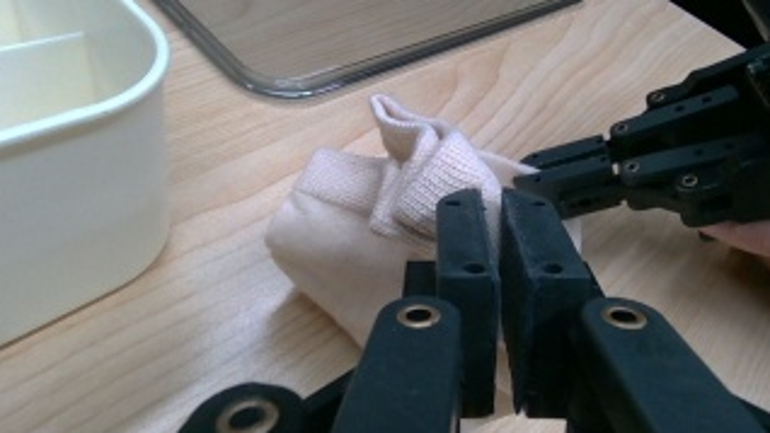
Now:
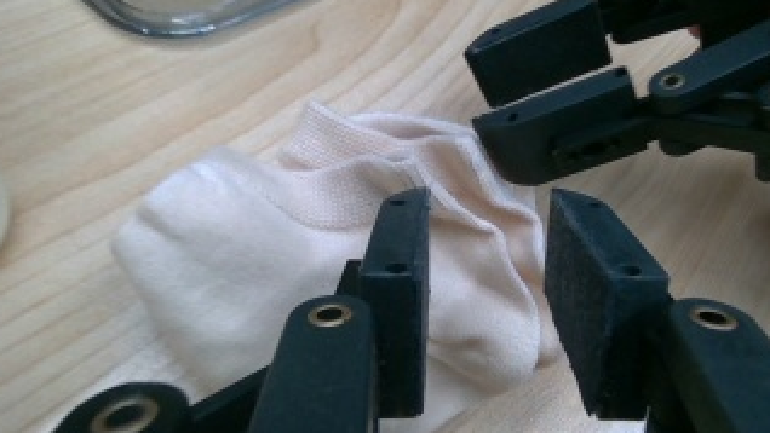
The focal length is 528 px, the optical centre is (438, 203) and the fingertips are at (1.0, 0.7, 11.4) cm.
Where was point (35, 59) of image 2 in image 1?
[176, 105]
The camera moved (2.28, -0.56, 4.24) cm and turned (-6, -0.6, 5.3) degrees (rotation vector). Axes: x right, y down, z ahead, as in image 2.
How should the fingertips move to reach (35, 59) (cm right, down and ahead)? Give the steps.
Match in image 1: (176, 105)
Lens distortion: small
Corrected for the turn = (176, 105) rotated by (6, 0.6, -5.3) degrees = (166, 72)
Shift in x = 166 - 35 = 131 px
Pixels from centre = 166 - 438 = -272 px
Depth = (focal length * move right - pixels from centre * move ahead) / shift = (528 * 2.28 - (-272) * 4.24) / 131 = (1203.84 - (-1153.28)) / 131 = 2357.12 / 131 = 18.0 cm
Right of the camera ~ -14.0 cm
Down from the camera ~ -5.0 cm
From the fingertips = (right, down, depth) - fingertips = (-14.0, -5.0, 18.0) - (1.0, 0.7, 11.4) = (-15.0, -5.7, 6.6) cm
Would closing now pinch that exact spot? no
